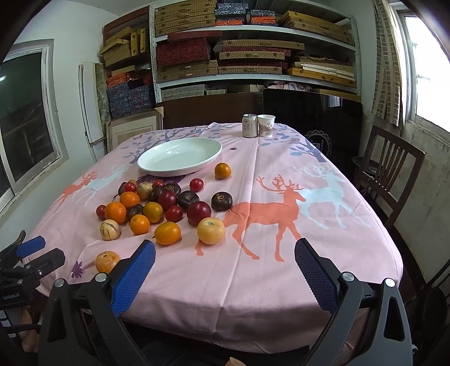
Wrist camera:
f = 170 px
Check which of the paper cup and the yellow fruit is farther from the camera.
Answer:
The paper cup.
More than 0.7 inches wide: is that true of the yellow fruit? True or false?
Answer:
True.
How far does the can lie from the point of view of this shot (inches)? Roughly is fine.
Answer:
25 inches.
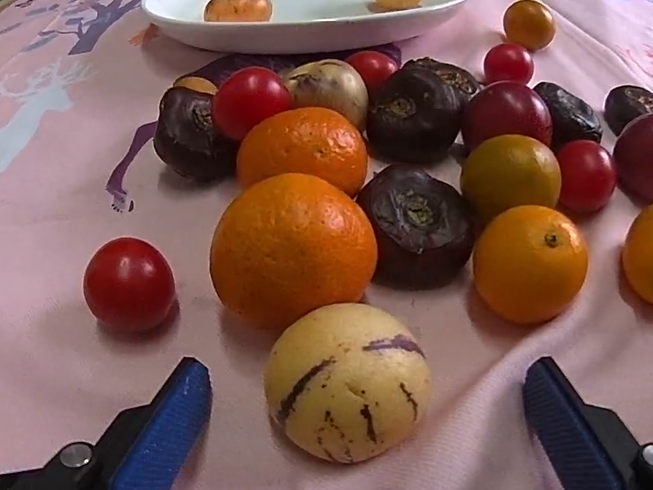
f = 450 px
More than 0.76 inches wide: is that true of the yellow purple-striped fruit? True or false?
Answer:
True.
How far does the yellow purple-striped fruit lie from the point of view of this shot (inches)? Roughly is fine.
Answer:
4 inches.
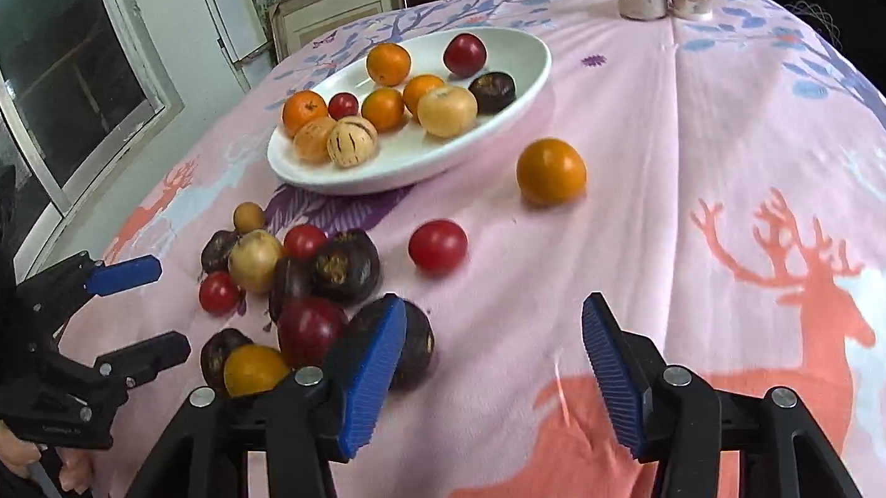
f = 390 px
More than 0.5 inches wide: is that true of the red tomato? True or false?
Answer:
True.
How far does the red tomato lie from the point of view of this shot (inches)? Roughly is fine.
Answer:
7 inches.
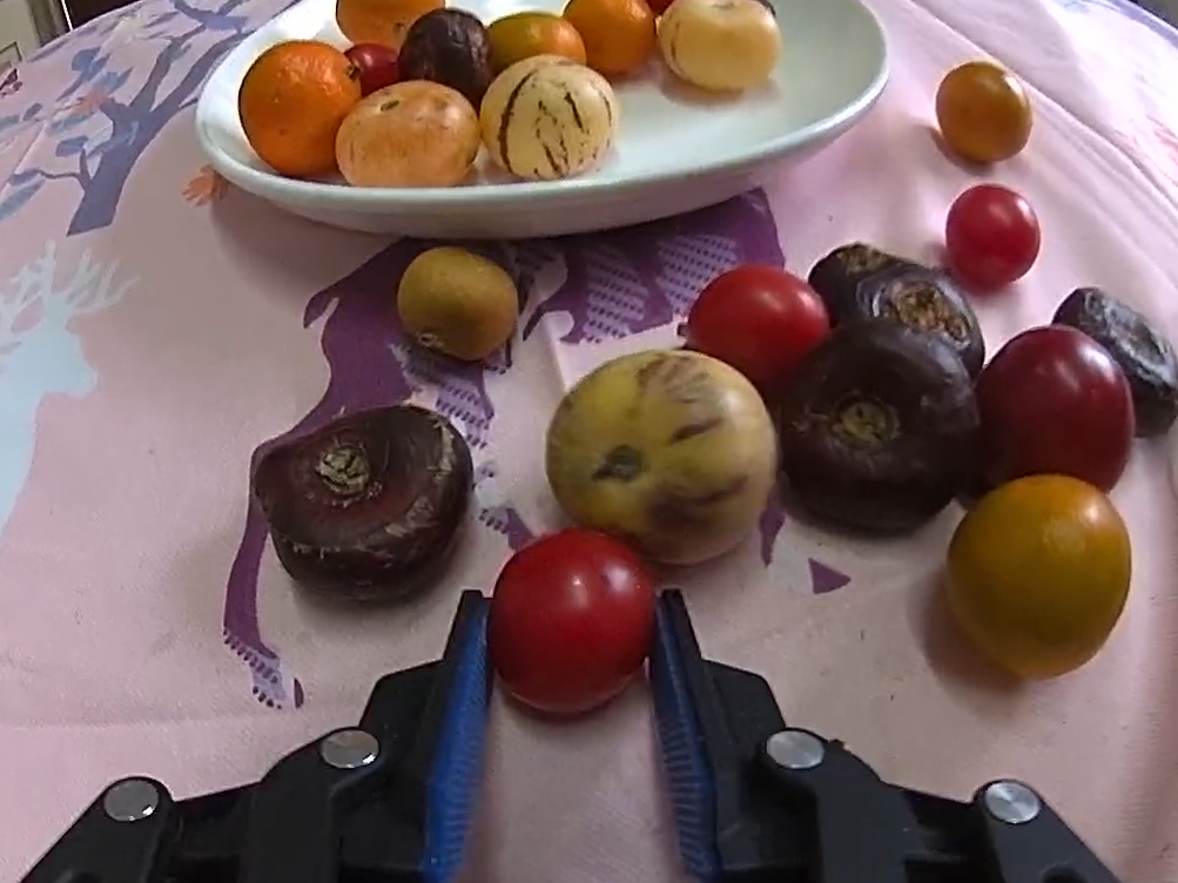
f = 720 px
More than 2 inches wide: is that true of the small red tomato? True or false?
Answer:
False.
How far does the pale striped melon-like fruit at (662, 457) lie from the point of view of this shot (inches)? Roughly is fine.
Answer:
5 inches.
